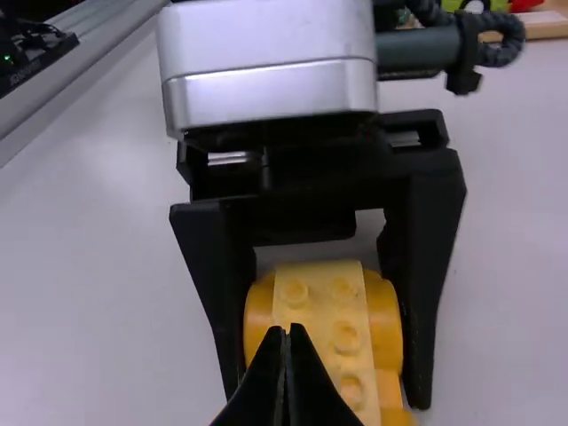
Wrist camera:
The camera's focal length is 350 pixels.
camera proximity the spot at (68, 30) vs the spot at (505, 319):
spot at (505, 319)
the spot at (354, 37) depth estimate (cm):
6.3
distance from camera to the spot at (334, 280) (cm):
12.1
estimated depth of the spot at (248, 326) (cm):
12.1
